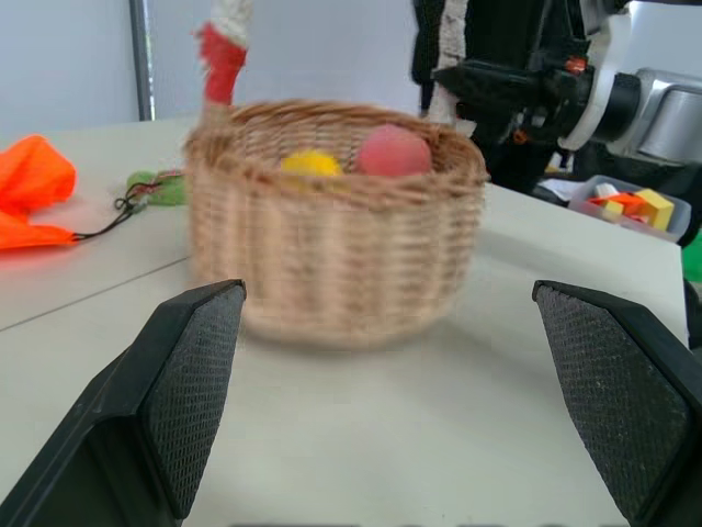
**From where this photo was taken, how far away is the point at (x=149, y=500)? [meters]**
The camera is 0.063 meters from the point at (x=149, y=500).

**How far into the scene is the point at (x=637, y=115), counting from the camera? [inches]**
Depth: 11.0 inches.

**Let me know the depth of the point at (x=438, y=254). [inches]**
Approximately 10.2 inches.

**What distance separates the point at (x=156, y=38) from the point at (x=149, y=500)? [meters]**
Looks like 1.065 meters.

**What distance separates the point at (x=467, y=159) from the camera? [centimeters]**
About 28.8 centimeters.

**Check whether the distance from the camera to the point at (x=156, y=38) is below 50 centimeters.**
No.

